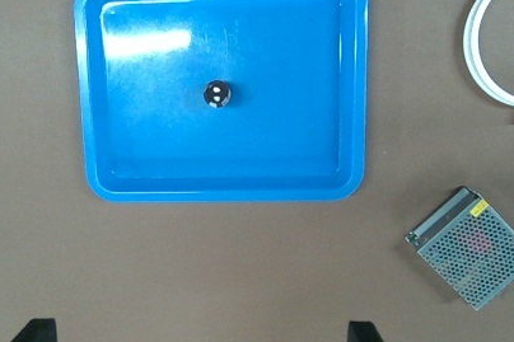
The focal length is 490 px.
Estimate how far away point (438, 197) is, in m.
0.611
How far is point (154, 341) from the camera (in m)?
0.660
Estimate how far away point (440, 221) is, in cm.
59.2
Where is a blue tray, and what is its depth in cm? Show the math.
Pixel: (127, 145)
Edge pixels: (79, 90), (367, 83)
Apparent size = √((367 - 79)² + (90 - 83)²) = 288 px
Actual size ≈ 33.3 cm
Depth = focal length × actual size / apparent size = 490 × 33.3 / 288 = 56.7 cm
